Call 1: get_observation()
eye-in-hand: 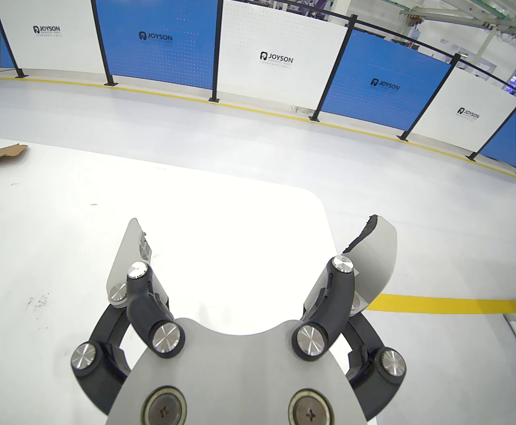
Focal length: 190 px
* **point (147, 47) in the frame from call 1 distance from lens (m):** 2.2
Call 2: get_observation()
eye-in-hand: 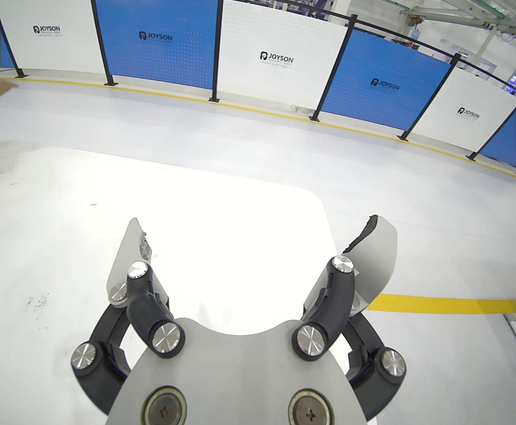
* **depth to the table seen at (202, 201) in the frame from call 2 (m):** 0.4
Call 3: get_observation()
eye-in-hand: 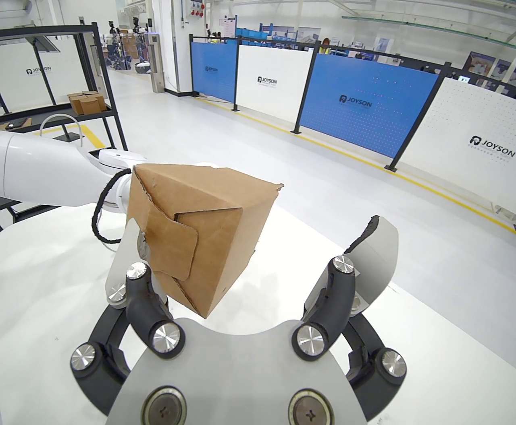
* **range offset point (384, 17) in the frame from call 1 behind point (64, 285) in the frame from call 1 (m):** 2.4
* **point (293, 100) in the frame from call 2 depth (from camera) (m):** 2.5
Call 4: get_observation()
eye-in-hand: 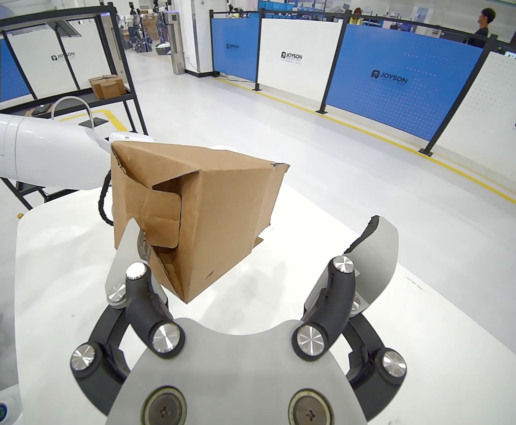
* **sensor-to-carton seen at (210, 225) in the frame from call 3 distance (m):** 0.1
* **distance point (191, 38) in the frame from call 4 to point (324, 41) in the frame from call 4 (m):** 2.5
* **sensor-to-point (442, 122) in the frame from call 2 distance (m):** 2.6
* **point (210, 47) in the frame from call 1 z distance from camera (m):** 2.1
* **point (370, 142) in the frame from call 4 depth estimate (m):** 2.1
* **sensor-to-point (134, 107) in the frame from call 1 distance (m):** 2.1
